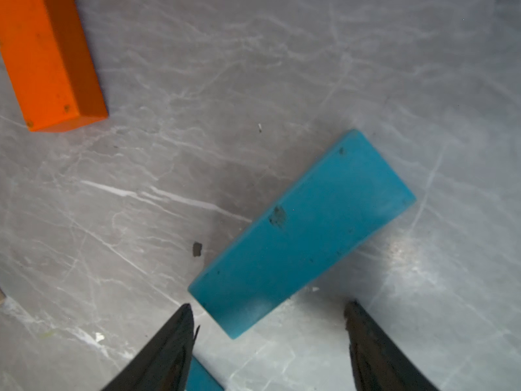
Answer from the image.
So is the orange block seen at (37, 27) left of the fingers, or right of them?
left
Please tell me how far I should go up or down in the gripper's own frame to center on the orange block. A rough figure will do.
up 10 centimeters
Advance the TCP 2 centimeters along its approach direction: would it remain short of the orange block? Answer yes or no.
yes
